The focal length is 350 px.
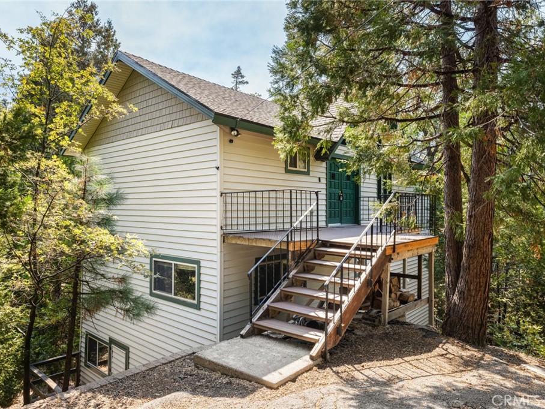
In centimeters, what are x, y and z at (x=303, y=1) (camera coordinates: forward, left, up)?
(622, -54, 359)

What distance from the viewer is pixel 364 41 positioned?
5926 mm

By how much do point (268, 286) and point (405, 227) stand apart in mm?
3496

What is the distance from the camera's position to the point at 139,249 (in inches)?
251

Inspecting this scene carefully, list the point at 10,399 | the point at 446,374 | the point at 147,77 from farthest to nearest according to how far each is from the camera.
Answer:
the point at 10,399 > the point at 147,77 > the point at 446,374

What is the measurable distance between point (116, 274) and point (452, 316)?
834 centimetres

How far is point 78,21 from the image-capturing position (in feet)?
22.5

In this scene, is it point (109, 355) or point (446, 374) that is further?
point (109, 355)

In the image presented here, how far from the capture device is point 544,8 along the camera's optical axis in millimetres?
5204

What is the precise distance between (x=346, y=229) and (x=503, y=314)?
25.1ft

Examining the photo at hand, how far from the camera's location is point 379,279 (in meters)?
8.24

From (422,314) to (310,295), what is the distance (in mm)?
9902

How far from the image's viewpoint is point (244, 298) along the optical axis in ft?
25.9

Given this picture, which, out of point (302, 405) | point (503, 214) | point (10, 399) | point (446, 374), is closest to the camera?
point (302, 405)

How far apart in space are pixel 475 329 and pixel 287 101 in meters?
5.37

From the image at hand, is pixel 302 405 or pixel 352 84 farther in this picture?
pixel 352 84

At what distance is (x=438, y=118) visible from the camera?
284 inches

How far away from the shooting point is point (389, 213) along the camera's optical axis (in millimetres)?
7466

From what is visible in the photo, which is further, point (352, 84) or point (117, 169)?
point (117, 169)

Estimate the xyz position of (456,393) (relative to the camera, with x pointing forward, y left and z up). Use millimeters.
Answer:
(4005, -2082, -2142)

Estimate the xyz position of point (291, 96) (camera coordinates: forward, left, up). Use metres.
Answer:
(6.61, -0.36, 2.02)

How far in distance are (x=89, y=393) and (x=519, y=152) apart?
6047 mm

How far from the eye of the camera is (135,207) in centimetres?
953
